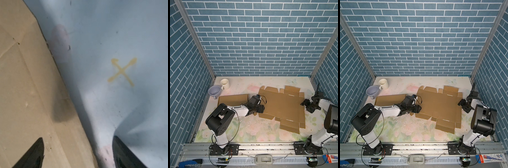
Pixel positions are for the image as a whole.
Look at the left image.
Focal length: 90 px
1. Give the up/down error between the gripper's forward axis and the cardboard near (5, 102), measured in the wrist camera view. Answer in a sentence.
From the hand camera's perspective, the cardboard near (5, 102) is offset from the gripper centerline by 2 mm up.
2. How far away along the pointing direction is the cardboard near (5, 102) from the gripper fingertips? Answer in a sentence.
Measured along the approach axis, the fingertips are short of the cardboard near (5, 102) by 63 mm.
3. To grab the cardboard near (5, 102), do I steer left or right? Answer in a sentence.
To center on the cardboard near (5, 102), the arm must translate left.
